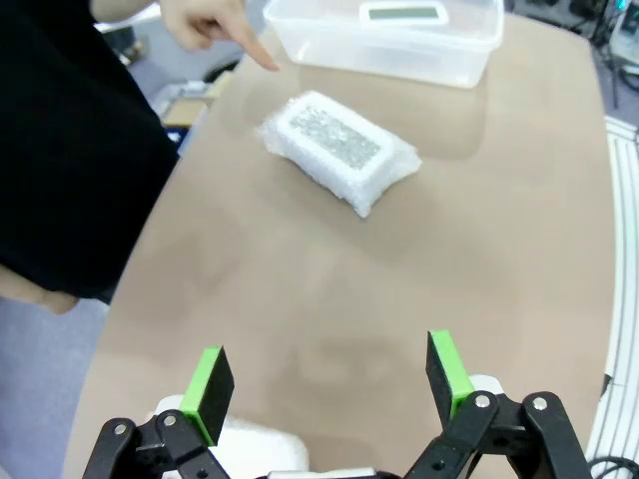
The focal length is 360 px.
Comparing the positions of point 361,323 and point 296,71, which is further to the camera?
point 296,71

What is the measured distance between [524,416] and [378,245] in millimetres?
311

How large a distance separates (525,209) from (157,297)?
0.453m

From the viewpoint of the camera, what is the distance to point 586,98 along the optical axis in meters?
0.423

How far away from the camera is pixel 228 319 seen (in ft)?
1.265

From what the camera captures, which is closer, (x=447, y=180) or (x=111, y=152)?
(x=447, y=180)

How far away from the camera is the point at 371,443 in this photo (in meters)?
0.316

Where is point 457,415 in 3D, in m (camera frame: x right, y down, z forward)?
(0.038, 0.047, 0.088)

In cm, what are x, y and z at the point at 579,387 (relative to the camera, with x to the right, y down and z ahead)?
(27.3, 15.1, 29.5)

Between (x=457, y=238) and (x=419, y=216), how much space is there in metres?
0.049

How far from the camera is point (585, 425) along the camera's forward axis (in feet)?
0.911

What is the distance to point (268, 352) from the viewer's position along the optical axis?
36.5 cm

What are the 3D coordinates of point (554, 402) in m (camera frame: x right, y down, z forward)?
(0.067, 0.046, 0.083)

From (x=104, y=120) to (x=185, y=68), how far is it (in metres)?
1.869

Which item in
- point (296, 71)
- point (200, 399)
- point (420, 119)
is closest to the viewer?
point (200, 399)

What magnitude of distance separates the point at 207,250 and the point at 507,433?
39.0cm

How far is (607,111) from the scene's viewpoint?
1410 millimetres

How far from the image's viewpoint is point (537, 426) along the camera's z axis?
7.7 centimetres

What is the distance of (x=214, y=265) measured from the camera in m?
0.413

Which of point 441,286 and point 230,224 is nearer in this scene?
point 441,286

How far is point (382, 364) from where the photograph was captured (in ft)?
1.128

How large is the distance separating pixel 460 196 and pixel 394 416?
0.253 metres

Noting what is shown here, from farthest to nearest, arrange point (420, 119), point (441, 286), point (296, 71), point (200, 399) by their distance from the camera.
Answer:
1. point (296, 71)
2. point (420, 119)
3. point (441, 286)
4. point (200, 399)
